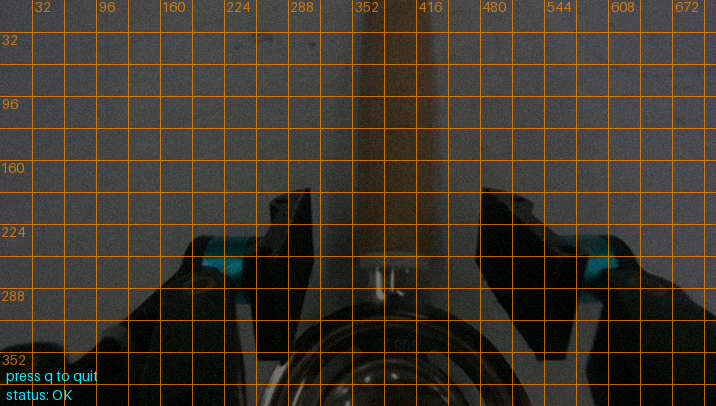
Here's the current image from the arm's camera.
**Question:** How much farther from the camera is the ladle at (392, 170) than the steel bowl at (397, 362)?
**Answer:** ~2.8cm.

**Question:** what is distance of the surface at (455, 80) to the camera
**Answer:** ~12.9cm.

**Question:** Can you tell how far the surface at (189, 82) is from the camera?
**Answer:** ~14.0cm.

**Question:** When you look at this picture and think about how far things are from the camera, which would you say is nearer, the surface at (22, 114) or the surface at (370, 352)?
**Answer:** The surface at (370, 352).

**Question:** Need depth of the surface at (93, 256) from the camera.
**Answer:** ~12.6cm.

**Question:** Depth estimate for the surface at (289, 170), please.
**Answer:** ~12.7cm.

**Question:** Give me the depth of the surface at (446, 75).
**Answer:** ~13.0cm.

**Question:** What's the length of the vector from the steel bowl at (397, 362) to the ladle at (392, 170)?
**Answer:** ~5.0cm.

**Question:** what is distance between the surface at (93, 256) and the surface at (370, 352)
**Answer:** ~10.8cm.

